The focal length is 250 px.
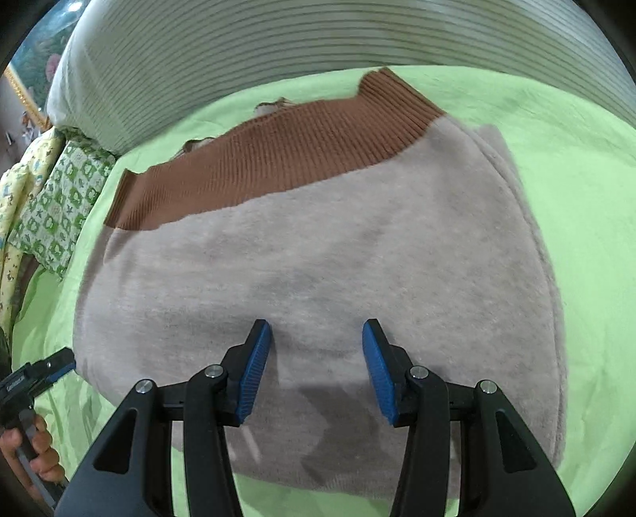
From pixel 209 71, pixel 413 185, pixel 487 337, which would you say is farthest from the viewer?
pixel 209 71

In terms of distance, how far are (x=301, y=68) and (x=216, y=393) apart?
12.08 inches

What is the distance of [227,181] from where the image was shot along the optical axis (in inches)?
7.39

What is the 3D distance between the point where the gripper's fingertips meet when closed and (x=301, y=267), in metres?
0.036

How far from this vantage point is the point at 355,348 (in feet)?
0.376

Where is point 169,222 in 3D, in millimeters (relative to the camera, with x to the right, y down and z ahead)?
(-136, -38, 196)

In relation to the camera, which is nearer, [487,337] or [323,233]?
[487,337]

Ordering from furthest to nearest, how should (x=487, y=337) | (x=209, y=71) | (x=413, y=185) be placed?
1. (x=209, y=71)
2. (x=413, y=185)
3. (x=487, y=337)

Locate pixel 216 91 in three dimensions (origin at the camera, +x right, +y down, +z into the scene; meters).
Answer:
(-0.133, -0.228, 0.246)

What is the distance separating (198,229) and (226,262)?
46mm

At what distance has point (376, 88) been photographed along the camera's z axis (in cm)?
16.7

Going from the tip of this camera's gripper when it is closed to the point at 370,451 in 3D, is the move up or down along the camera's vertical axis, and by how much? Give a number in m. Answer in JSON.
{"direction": "down", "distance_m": 0.055}

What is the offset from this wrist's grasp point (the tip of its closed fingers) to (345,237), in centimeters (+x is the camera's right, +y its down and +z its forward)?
(1.5, -5.1, 0.7)

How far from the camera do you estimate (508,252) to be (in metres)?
0.106

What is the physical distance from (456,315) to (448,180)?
8.3 cm

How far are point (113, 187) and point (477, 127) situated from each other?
0.564 m

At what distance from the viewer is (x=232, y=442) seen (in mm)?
107

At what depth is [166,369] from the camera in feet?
0.438

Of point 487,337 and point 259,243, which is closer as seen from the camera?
point 487,337

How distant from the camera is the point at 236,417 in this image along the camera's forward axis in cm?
6.2

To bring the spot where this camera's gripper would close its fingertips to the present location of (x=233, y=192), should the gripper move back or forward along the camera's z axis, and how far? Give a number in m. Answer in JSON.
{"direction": "forward", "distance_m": 0.051}

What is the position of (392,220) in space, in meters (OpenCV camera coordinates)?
(0.044, -0.025, 0.134)

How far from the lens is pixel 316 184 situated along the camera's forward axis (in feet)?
0.524

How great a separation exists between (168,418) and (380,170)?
17.4cm

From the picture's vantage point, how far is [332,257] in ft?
0.442

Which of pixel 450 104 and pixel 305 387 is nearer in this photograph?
pixel 305 387

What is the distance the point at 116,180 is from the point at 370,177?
18.87 inches
